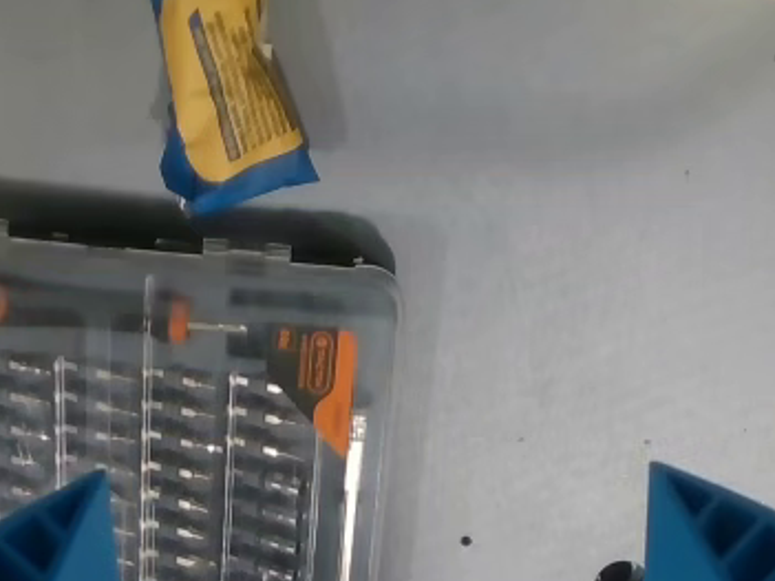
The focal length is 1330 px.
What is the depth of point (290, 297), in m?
0.38
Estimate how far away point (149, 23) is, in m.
0.37
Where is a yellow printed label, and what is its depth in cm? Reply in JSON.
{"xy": [230, 98], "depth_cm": 34.8}
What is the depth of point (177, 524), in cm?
41.0
